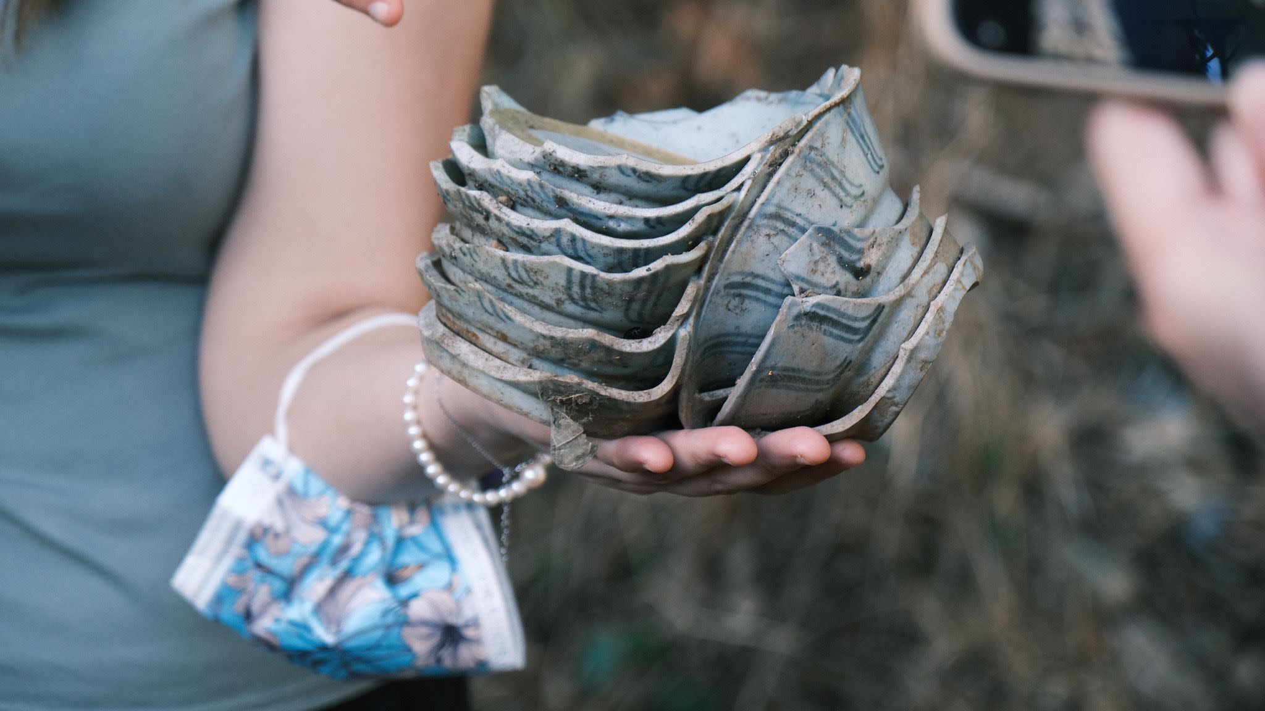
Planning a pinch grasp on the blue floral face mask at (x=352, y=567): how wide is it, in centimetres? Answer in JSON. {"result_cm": 14.7}
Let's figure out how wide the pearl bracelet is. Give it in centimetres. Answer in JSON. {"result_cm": 5.5}
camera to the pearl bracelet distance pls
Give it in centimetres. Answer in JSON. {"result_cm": 59.0}
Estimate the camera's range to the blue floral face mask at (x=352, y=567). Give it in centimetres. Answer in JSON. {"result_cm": 61.9}
